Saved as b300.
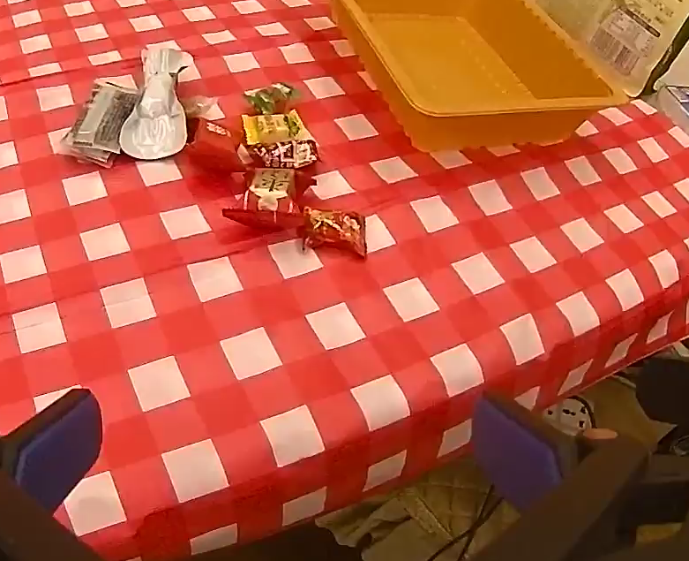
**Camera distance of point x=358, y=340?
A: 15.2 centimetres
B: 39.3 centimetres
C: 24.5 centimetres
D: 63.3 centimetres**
B

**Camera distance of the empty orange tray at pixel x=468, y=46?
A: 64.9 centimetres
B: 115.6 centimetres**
A

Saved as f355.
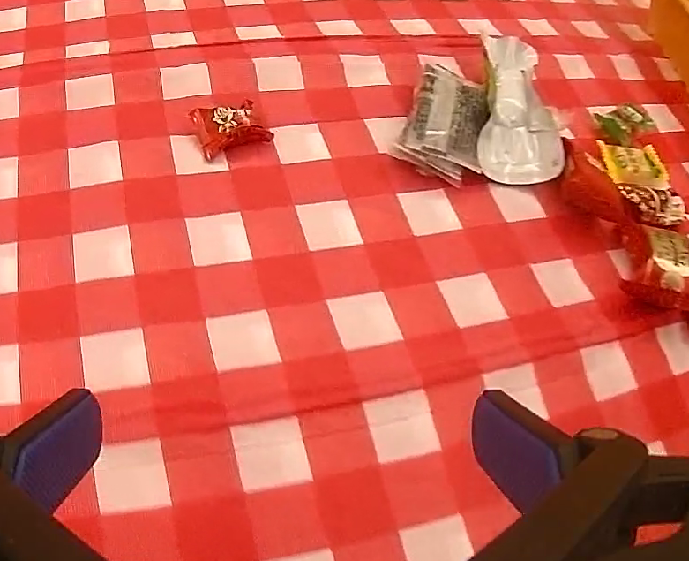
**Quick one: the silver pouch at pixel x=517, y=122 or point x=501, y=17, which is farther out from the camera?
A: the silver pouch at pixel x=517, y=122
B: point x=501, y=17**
B

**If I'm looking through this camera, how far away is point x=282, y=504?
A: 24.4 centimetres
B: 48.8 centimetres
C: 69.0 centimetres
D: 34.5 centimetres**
A

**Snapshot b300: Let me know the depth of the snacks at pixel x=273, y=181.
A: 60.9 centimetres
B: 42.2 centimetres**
B

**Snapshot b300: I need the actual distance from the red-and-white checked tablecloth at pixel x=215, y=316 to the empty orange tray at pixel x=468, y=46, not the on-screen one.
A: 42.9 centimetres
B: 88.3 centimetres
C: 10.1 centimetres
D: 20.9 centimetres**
A

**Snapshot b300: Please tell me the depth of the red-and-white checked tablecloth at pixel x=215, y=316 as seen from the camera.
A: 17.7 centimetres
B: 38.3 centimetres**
B

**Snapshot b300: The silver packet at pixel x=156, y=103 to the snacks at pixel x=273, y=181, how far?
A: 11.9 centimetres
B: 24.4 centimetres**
A

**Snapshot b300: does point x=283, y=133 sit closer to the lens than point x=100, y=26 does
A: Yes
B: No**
A

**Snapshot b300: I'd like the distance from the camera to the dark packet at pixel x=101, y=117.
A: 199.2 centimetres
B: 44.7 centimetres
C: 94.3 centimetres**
B

